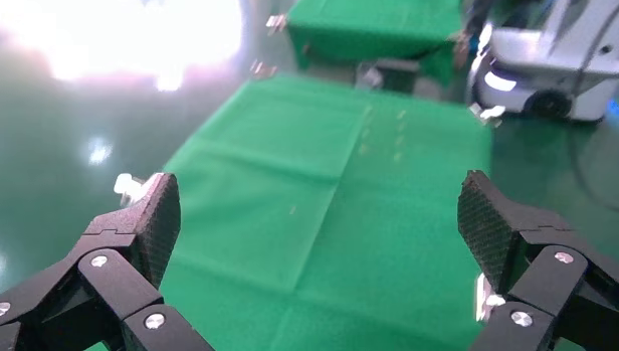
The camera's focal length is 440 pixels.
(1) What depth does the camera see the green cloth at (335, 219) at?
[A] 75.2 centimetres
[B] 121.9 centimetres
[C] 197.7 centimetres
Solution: A
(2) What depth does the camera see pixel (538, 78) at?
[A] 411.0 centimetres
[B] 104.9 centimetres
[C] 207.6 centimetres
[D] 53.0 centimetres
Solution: C
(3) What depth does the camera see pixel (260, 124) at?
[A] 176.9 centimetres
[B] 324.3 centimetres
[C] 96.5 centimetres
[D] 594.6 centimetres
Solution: C
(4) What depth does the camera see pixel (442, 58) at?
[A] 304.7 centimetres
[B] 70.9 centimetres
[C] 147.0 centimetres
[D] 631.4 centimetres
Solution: C
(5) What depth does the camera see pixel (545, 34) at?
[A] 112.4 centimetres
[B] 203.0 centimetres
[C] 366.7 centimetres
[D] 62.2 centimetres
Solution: B
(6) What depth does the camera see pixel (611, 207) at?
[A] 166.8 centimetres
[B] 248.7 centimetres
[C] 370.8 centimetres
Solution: A
